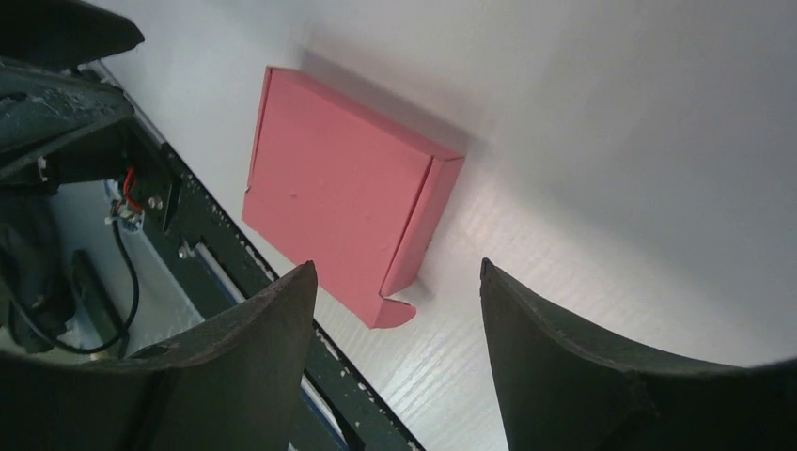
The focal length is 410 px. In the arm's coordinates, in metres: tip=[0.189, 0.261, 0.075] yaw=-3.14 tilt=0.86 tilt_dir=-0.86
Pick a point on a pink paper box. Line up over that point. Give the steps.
Pink paper box: at (352, 178)
Going straight down, the gripper lands at: (481, 229)
Offset right in the image: about -0.062 m
Offset up in the image: about 0.022 m
Image right, in the arm's axes = (cos(yaw), sin(yaw)) = (cos(-3.14), sin(-3.14)) = (-1.000, -0.002)
Image up, in the arm's axes = (-sin(yaw), cos(yaw)) = (0.002, -1.000)
Move = offset right * image right + offset up * image up = -0.062 * (-1.000, -0.002) + 0.022 * (0.002, -1.000) = (0.062, -0.022) m
Goal = tip + move = (0.189, 0.261) + (0.062, -0.022) = (0.251, 0.239) m
Length of the move = sqrt(0.062^2 + (-0.022)^2) = 0.066 m
Already lined up (within 0.02 m)? 0.066 >= 0.02, so no
